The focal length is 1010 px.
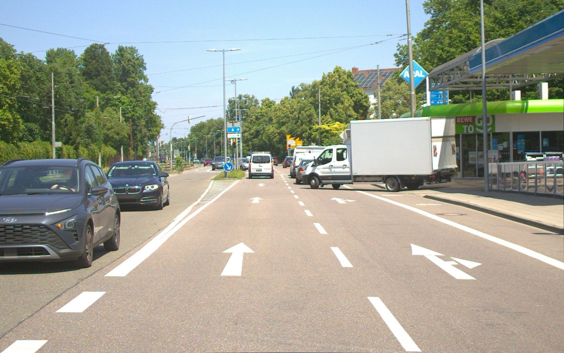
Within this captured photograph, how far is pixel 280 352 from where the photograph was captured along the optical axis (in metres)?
7.70

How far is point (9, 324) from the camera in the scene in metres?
9.00

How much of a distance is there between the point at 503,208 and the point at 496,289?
52.2ft

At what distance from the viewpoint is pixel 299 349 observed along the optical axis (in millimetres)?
7884

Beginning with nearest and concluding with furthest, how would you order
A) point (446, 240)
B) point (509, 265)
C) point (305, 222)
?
point (509, 265)
point (446, 240)
point (305, 222)

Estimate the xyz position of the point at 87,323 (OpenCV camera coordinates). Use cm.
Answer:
(-172, 133, 898)

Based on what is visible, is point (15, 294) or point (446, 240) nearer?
point (15, 294)

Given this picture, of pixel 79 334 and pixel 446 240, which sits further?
pixel 446 240

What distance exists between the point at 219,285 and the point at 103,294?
1.52m

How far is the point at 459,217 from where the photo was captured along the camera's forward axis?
82.1 ft

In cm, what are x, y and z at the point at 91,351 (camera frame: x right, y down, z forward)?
(-146, 137, 776)

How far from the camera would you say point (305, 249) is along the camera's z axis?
16267 mm

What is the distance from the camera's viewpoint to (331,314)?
9655 mm

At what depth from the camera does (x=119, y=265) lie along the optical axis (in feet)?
45.4

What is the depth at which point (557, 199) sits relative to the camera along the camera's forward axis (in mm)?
29439

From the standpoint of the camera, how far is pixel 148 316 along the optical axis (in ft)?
31.0

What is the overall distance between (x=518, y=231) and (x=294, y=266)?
28.1ft

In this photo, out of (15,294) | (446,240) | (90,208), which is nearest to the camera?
(15,294)

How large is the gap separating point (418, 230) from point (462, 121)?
2623 cm

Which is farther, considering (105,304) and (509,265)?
(509,265)

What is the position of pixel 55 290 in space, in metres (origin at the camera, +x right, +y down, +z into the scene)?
(-2.54, 1.32, 11.40)

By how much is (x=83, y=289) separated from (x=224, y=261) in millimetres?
3518

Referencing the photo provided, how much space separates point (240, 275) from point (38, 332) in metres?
4.42
